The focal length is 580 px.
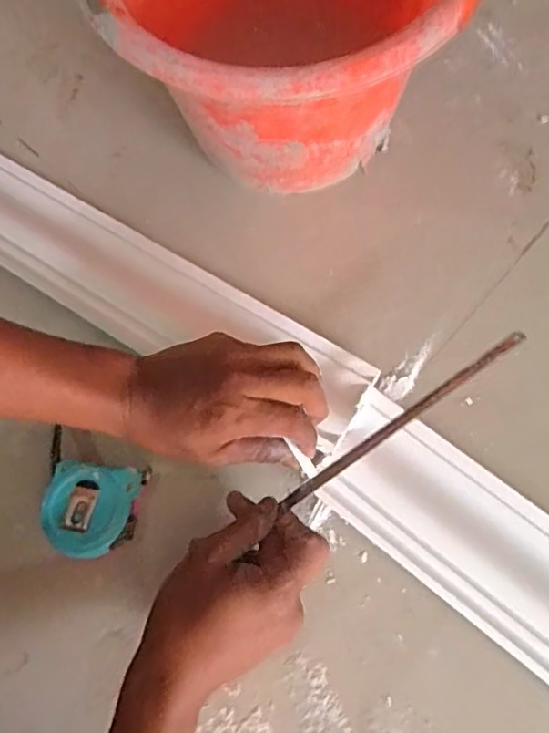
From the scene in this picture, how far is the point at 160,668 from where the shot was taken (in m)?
0.349

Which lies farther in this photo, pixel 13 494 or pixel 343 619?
pixel 13 494

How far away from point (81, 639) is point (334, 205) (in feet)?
1.307

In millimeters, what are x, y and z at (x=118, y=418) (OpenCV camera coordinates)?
(-102, 33, 386)

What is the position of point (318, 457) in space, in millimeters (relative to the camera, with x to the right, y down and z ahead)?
(31, 64, 422)

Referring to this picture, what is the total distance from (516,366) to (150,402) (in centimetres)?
28.9

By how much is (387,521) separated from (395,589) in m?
0.049

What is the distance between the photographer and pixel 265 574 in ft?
1.192

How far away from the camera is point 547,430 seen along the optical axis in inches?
17.88

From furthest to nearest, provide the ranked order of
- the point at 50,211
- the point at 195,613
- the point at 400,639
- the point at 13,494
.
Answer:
the point at 50,211 > the point at 13,494 > the point at 400,639 > the point at 195,613

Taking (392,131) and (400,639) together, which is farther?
(392,131)

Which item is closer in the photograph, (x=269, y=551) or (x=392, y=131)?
(x=269, y=551)

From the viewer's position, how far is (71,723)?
1.349ft

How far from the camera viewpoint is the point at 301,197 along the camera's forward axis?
0.524 m

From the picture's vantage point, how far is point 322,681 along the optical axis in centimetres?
40.9

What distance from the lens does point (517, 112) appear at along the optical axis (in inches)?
21.46

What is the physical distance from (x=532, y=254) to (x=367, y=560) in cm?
29.3

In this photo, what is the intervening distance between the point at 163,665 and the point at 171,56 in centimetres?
35.5

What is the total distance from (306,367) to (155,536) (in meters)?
0.179

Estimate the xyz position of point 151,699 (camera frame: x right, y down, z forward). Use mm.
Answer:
(-69, 185, 340)

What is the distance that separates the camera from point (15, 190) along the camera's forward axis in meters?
0.526

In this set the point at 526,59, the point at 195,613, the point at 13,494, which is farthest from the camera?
the point at 526,59

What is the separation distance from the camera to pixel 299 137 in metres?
0.419
